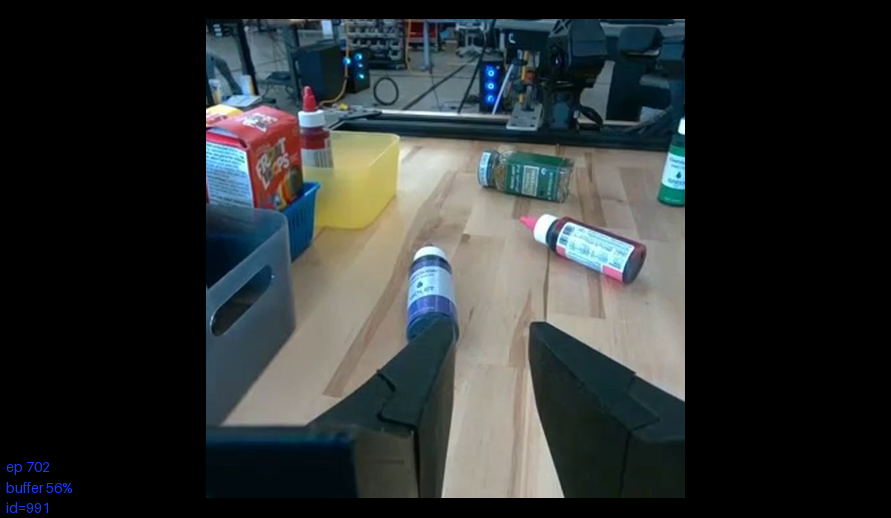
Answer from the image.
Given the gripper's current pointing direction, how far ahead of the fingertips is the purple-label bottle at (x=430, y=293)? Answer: 177 millimetres
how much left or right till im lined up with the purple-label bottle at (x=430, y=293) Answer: 27 millimetres to the left
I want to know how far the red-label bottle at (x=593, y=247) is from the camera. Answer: 388 millimetres
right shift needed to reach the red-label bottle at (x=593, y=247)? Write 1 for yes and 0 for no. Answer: 1
